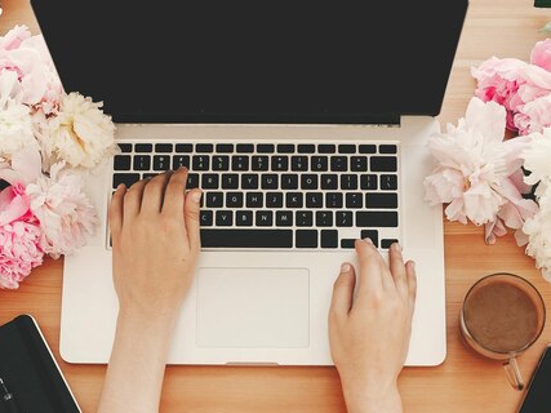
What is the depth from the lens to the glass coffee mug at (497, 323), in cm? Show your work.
Opposite edges: (492, 273), (521, 390)
True span across the line of sight: about 14.1 cm
Apparent span = sqrt((521 - 492)^2 + (390 - 273)^2) = 121 px
Focal length: about 680 px
Distance from the camera = focal length * true span / apparent span = 680 * 14.1 / 121 = 79.2 cm
